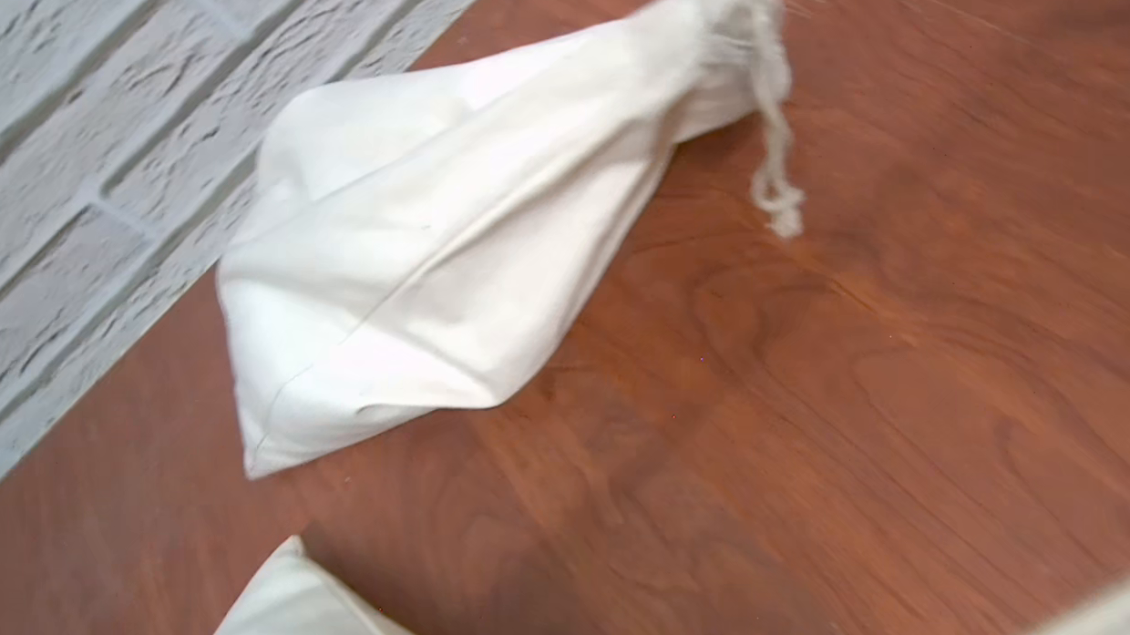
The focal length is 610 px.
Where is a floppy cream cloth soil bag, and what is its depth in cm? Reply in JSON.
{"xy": [456, 189], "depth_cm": 20.3}
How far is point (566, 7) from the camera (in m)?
0.37
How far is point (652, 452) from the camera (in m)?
0.23
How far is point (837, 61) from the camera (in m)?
0.27
